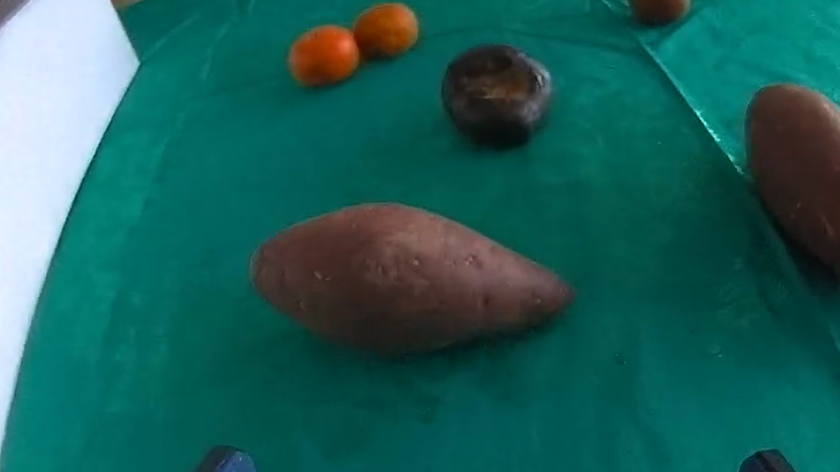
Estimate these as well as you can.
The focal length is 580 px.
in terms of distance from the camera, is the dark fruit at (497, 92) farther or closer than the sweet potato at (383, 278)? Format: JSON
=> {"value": "farther"}
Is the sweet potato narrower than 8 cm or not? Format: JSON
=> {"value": true}
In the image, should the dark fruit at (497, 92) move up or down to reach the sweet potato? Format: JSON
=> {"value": "down"}
